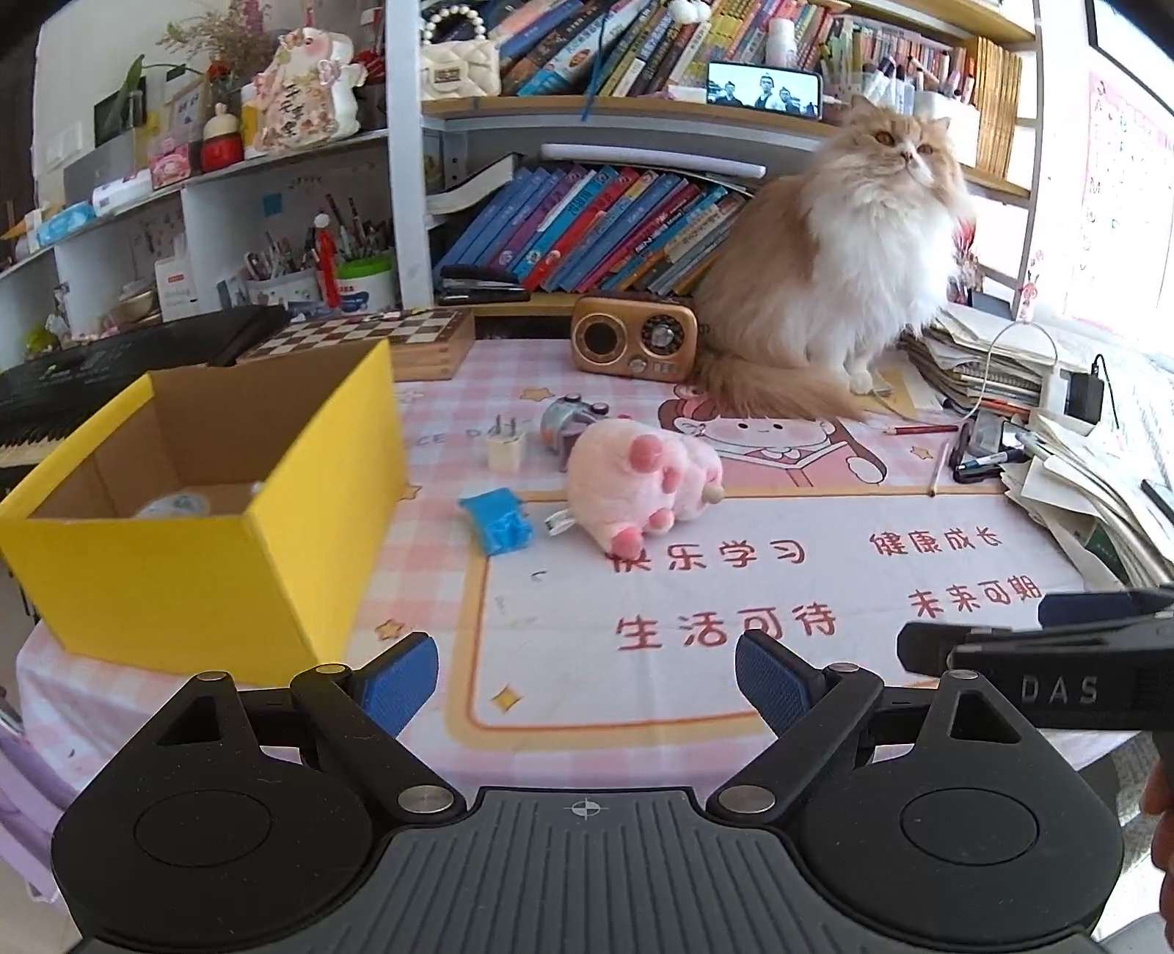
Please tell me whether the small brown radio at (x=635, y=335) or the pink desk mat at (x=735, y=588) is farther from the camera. the small brown radio
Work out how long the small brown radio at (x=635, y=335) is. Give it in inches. about 5.5in
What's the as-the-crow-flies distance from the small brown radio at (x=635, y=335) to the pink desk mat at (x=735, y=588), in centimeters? about 33.6cm
